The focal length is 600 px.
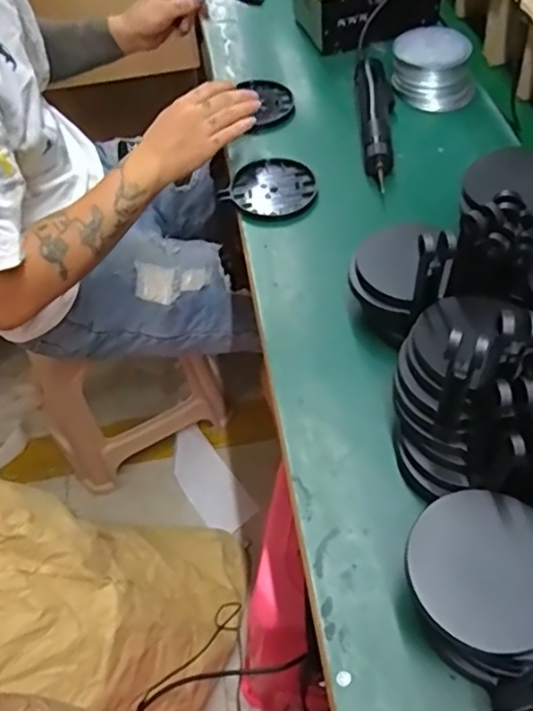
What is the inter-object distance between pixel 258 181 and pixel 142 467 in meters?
0.778

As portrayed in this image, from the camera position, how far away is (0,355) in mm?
1454

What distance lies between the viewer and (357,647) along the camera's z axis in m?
0.422

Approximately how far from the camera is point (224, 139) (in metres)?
0.690

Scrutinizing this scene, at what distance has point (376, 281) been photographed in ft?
1.808

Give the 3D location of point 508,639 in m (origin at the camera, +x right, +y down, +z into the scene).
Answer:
(0.140, 0.164, 0.349)

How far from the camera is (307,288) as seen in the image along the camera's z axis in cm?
61.9

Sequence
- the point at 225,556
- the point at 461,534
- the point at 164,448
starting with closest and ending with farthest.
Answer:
1. the point at 461,534
2. the point at 225,556
3. the point at 164,448

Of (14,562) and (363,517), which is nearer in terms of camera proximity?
(363,517)

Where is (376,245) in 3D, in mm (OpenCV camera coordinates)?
(103, -103, 561)

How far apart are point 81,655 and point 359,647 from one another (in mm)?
489

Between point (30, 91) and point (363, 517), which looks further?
point (30, 91)

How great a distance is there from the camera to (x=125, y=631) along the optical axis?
823mm

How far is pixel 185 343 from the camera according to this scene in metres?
0.898

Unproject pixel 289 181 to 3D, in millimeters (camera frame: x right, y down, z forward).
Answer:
(27, -203, 695)

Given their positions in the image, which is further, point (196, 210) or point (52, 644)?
point (196, 210)

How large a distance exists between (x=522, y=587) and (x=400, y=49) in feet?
2.177

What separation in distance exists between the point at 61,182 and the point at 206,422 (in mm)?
674

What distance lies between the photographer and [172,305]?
0.831 meters

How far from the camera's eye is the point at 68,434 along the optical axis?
3.724ft

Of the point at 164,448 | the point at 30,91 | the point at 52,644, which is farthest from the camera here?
the point at 164,448

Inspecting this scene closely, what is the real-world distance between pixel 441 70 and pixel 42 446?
1074 millimetres

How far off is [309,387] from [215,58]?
0.621 m
